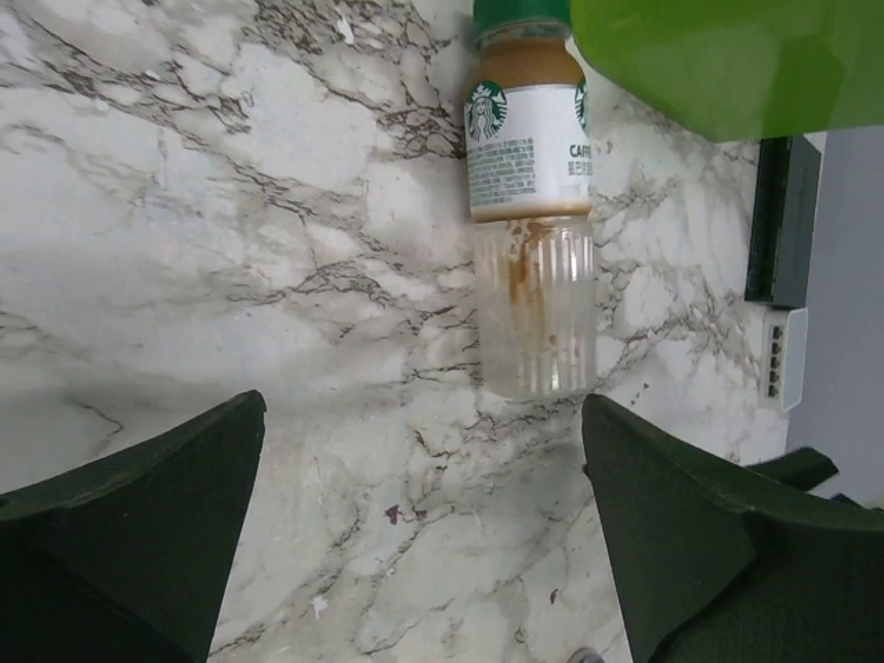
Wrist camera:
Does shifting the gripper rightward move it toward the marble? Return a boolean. False
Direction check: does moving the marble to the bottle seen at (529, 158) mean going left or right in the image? Right.
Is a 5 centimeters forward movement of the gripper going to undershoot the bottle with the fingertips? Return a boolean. True
